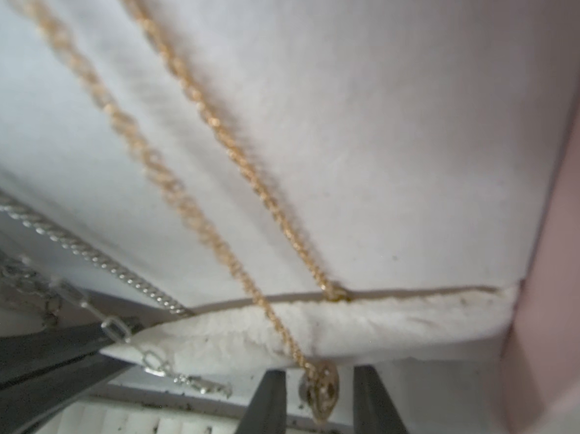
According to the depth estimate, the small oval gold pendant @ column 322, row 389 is 9 cm from the camera.
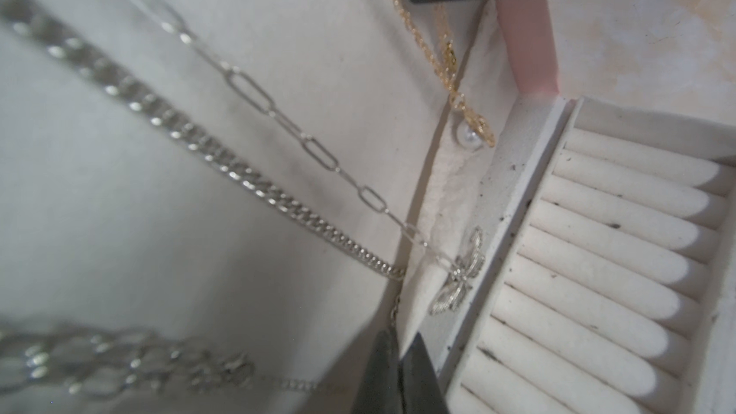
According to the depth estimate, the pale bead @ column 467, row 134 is 12 cm from the camera.
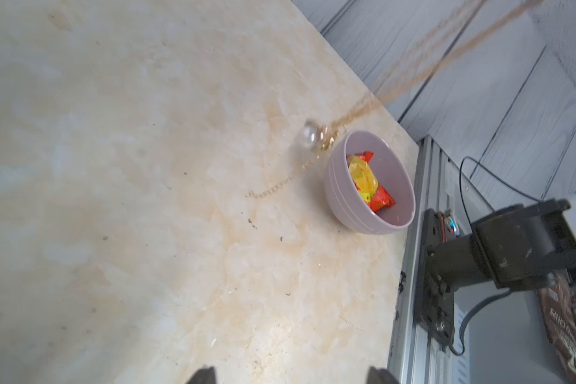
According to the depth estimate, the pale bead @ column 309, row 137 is 34 cm from the camera.
